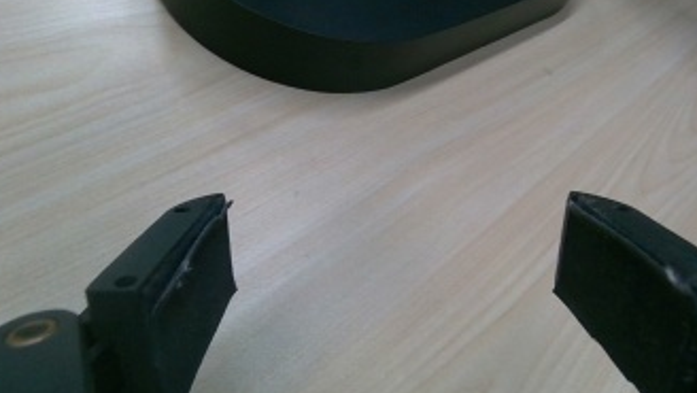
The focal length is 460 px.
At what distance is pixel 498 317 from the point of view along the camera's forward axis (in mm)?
167

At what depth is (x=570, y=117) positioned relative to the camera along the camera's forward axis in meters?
0.243

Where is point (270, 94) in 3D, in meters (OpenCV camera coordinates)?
(-0.032, -0.042, 0.189)

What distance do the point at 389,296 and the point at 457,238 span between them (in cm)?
3.9

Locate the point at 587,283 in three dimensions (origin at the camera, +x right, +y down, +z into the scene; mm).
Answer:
(45, 16, 87)

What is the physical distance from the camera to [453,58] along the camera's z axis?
235 millimetres

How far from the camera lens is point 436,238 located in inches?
6.95

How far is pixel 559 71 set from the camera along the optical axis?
0.263 m

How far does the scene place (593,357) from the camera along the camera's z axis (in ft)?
0.558

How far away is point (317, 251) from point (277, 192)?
0.087 feet

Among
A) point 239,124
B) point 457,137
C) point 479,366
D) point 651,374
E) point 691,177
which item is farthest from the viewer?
point 691,177

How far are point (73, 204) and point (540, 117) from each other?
0.210m

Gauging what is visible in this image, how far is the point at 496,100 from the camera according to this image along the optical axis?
231 mm

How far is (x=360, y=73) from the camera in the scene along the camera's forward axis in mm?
193

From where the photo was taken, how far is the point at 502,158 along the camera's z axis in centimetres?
21.1

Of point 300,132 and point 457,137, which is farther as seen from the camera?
point 457,137

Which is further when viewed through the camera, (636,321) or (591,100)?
(591,100)

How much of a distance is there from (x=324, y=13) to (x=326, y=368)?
0.546ft

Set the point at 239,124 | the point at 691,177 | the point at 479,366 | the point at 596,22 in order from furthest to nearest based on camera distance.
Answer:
the point at 596,22 > the point at 691,177 > the point at 239,124 > the point at 479,366

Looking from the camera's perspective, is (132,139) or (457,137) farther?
(457,137)

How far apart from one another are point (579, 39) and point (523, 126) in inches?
4.22

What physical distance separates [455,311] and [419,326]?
16 millimetres

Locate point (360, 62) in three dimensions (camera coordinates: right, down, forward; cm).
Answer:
(0.5, -5.5, 18.7)
